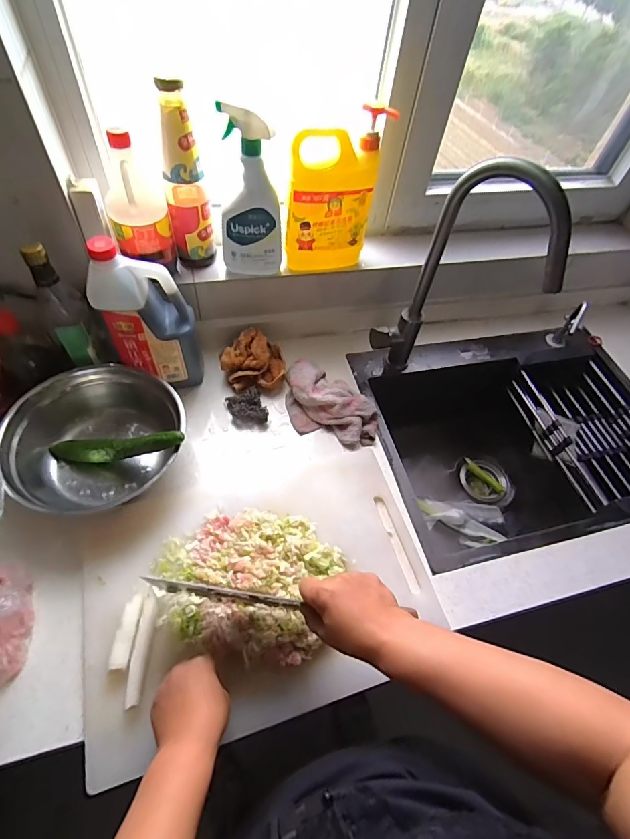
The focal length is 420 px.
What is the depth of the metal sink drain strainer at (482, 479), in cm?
102.3
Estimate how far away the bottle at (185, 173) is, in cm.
67.4
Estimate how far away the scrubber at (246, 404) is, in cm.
75.5
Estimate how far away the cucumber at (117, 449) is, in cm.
64.3
